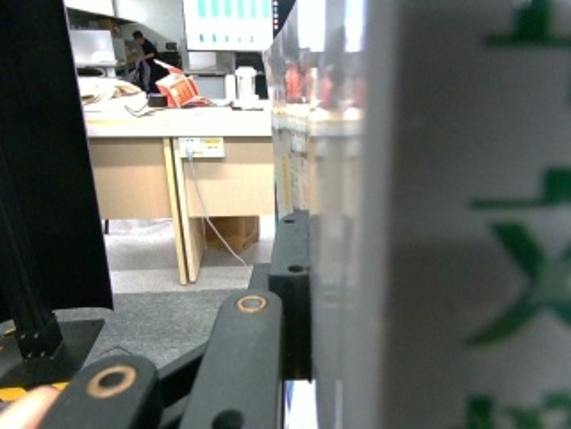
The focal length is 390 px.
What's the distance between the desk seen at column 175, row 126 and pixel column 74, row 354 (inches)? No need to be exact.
35 in.
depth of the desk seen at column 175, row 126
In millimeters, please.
1516 mm.
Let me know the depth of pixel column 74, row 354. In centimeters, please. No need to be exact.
138 cm.
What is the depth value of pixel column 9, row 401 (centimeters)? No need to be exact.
121 cm.
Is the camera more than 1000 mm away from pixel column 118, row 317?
Yes.
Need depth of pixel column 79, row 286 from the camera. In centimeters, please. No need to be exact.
138 cm.
